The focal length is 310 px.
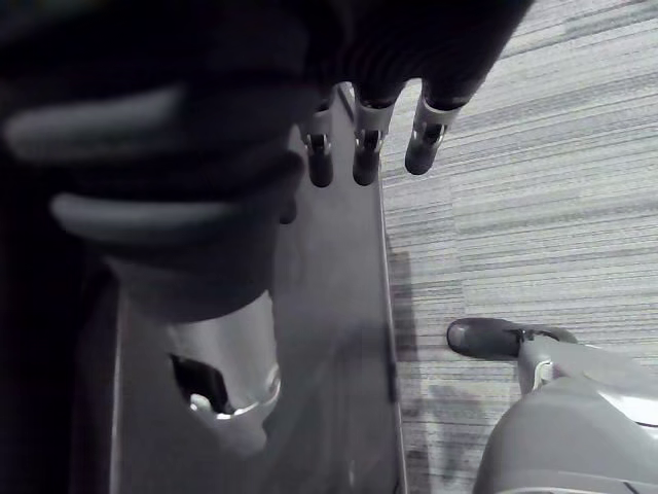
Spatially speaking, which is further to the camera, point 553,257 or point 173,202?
point 553,257

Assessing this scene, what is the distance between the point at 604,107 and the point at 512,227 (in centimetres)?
27.5

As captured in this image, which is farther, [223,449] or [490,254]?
[490,254]

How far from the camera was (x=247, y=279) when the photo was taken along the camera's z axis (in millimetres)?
61

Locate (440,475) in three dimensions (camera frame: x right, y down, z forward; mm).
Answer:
(206, 376, 531)

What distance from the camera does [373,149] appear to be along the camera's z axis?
0.149 metres

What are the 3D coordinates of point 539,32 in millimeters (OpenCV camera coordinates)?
(454, -470, 636)

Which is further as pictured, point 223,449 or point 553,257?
point 553,257

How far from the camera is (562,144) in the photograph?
571 mm

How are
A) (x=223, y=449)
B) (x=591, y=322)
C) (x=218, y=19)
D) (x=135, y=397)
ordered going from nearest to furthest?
(x=218, y=19) < (x=135, y=397) < (x=223, y=449) < (x=591, y=322)

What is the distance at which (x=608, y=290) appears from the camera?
1.621 ft

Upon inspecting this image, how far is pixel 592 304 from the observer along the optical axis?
1.632ft

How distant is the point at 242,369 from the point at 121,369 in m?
0.031

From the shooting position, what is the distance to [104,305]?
0.234 ft

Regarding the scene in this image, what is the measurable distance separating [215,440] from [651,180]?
0.736 meters

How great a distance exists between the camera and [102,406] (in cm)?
6.9

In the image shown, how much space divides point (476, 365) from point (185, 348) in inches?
23.13

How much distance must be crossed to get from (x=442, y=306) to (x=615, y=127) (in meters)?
0.441

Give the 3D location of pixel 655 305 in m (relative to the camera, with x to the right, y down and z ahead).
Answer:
(0.515, 0.073, 0.466)

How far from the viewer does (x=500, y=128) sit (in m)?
0.623

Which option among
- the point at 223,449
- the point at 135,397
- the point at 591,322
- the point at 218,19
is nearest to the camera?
the point at 218,19

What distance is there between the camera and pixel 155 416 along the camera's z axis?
82 millimetres

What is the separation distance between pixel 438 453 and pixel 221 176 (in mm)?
647
